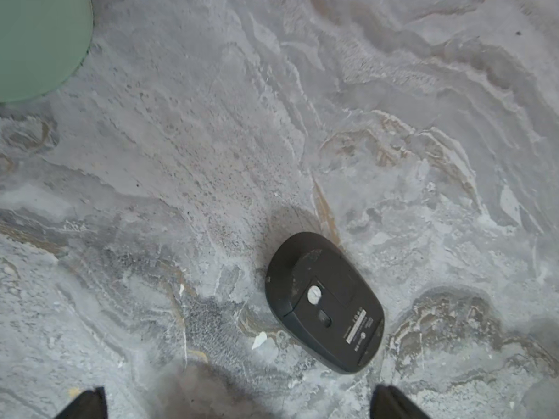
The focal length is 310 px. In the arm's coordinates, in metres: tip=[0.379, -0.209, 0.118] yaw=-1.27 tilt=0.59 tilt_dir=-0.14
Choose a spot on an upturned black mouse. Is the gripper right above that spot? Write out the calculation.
Upturned black mouse: pixel (325, 296)
Going straight down, the gripper lands at: (192, 319)
Error right in the picture: about 0.076 m
Error up in the picture: about 0.015 m
Picture right, in the arm's axes = (cos(yaw), sin(yaw)) = (cos(-1.27), sin(-1.27)) = (0.296, -0.955)
Picture up, in the arm's axes = (-sin(yaw), cos(yaw)) = (0.955, 0.296)
Move = error right * picture right + error up * picture up = 0.076 * (0.296, -0.955) + 0.015 * (0.955, 0.296) = (0.037, -0.068) m
Target = tip + move = (0.379, -0.209) + (0.037, -0.068) = (0.416, -0.277) m
Distance to move = sqrt(0.037^2 + (-0.068)^2) = 0.077 m
Lined up (within 0.02 m)? 0.077 >= 0.02, so no
